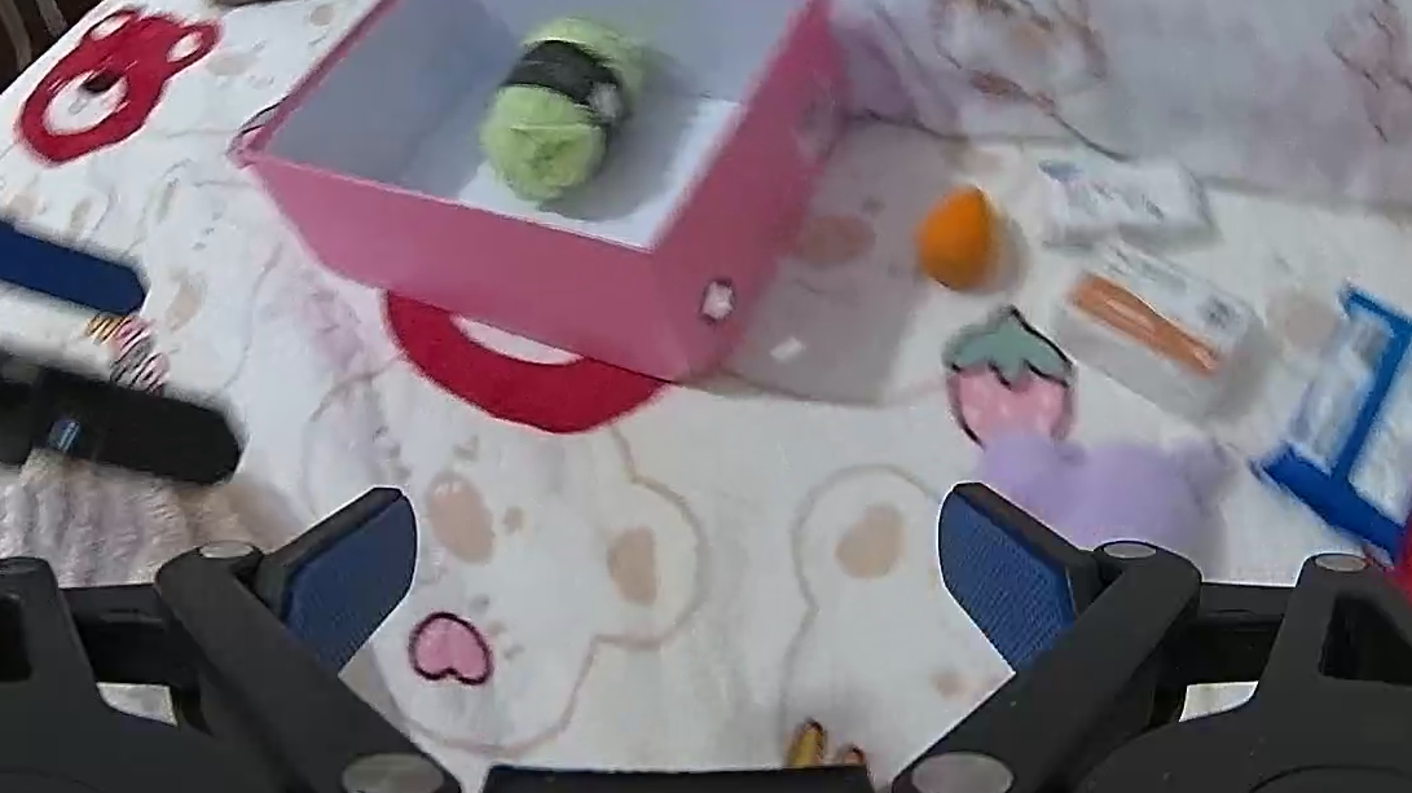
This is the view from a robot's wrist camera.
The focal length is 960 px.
Input: In normalised coordinates running from -1 at the right edge to +1 at the left edge, is the orange egg-shaped sponge's horizontal coordinate positive or negative?
Output: negative
Input: Would a negative result for the width of the orange egg-shaped sponge minus the width of the pink box @ x=647, y=271 indicate a calculation mistake?
Output: no
Input: If a robot told to pick up whichever of the green yarn ball or the orange egg-shaped sponge is on the left grabbed the wrong one, which did it grab?
Output: the orange egg-shaped sponge
